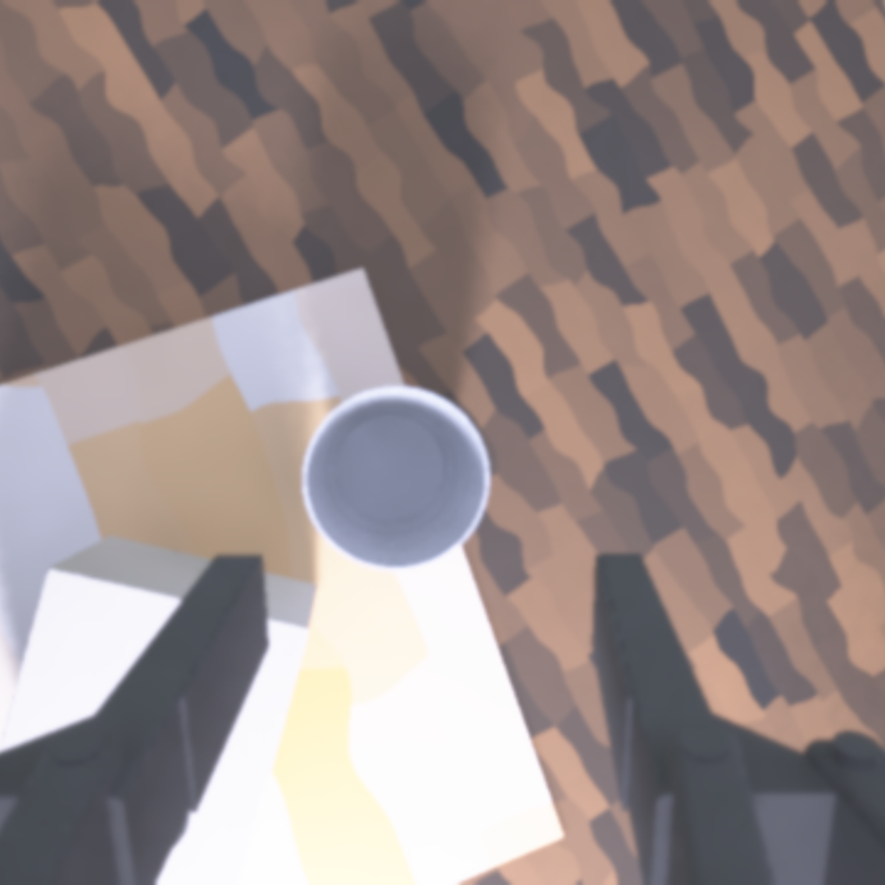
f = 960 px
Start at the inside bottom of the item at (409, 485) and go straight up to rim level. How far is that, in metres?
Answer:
0.06 meters
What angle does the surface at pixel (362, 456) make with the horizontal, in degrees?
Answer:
0 degrees
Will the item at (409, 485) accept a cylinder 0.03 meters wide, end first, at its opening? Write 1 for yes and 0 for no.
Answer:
1
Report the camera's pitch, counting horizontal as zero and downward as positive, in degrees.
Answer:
84 degrees
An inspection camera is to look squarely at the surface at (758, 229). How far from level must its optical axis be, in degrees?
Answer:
90 degrees
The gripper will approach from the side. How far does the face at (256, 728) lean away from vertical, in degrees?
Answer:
90 degrees
